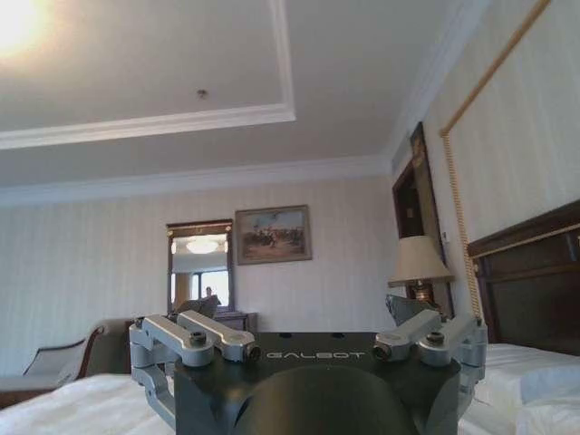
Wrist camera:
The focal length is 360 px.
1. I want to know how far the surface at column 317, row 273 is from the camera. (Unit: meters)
3.68 metres.
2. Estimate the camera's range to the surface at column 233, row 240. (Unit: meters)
3.82 metres.
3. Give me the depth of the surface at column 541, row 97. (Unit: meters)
1.37 metres.
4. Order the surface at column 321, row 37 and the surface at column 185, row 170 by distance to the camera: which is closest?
The surface at column 321, row 37.
